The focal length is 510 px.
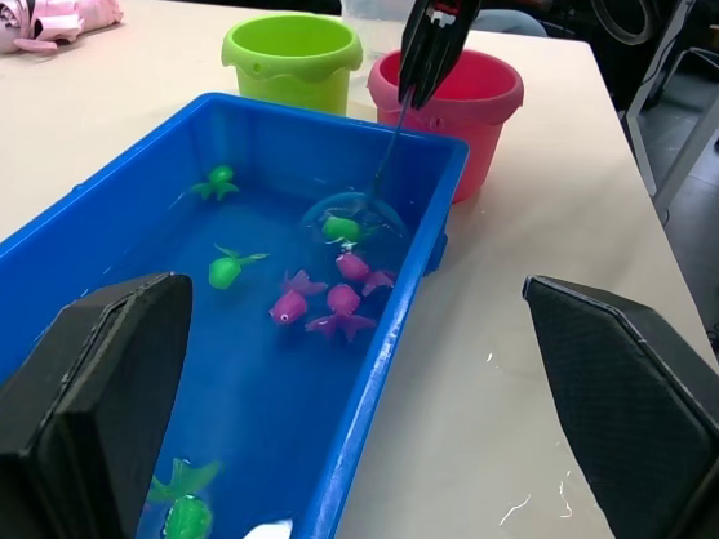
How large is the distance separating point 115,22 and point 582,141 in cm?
64.6

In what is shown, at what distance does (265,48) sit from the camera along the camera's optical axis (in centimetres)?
45.0

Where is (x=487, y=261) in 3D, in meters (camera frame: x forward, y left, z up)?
(0.355, -0.088, 0.006)

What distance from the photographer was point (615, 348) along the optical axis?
0.242 feet

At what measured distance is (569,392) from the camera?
0.283ft

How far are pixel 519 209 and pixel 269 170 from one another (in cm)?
19.9

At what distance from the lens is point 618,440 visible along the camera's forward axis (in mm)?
72

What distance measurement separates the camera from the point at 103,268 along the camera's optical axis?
298mm

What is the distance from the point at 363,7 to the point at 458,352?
361mm

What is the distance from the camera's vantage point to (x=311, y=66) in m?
0.372

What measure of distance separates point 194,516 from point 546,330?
16.5 cm

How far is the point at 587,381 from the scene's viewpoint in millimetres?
80

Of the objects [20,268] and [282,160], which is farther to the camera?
[282,160]

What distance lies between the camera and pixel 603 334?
7.7 cm

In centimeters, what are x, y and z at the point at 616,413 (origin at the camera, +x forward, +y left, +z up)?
(7.3, -3.6, -2.0)

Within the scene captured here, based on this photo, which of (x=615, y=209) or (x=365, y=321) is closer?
(x=365, y=321)

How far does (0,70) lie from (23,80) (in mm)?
50

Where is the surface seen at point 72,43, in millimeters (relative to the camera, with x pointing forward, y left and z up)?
(644, 379, 299)

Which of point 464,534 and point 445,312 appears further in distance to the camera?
point 445,312

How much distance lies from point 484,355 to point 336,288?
0.304 ft

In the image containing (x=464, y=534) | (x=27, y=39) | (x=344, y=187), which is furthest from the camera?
(x=27, y=39)

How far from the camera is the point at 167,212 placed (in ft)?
1.122

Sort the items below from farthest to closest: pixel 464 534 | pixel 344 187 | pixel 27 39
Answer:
pixel 27 39 → pixel 344 187 → pixel 464 534
